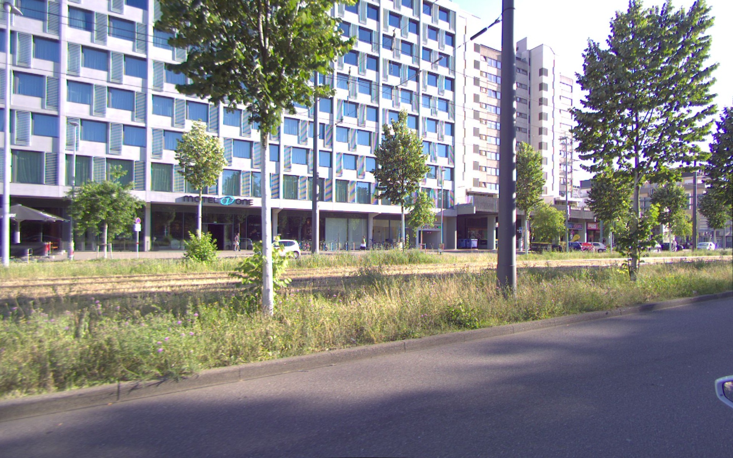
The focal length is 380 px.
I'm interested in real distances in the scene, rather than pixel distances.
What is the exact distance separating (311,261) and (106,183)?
59.2 ft

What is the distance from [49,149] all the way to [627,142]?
36813 mm

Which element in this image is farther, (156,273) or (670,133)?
(156,273)

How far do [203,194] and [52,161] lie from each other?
10837mm

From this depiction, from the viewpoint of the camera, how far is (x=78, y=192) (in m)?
23.4

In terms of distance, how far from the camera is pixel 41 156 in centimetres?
2871

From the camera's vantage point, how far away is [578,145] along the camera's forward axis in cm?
1126

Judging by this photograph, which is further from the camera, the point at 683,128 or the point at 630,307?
the point at 683,128

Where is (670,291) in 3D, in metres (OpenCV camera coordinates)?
(7.20, 1.36, 8.98)

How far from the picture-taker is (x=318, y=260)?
15.9 metres

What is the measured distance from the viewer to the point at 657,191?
3522 centimetres

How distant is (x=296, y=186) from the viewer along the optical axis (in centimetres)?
3877

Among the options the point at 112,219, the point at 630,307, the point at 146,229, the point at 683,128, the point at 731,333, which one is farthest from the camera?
the point at 146,229

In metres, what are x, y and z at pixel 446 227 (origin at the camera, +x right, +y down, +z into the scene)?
(10.32, -0.52, 50.59)

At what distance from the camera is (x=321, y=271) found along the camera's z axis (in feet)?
41.1

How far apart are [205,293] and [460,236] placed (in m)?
48.0

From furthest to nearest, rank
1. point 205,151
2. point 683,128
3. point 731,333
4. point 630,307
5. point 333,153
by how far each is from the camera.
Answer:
point 333,153
point 205,151
point 683,128
point 630,307
point 731,333

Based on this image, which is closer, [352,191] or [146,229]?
[146,229]

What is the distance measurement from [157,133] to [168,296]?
3077 centimetres

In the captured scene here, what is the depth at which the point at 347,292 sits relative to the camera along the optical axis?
728cm

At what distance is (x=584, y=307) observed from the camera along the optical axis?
6999 millimetres

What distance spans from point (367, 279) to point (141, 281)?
5977 millimetres

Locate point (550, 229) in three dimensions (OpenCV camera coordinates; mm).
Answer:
(23450, -265, 48624)
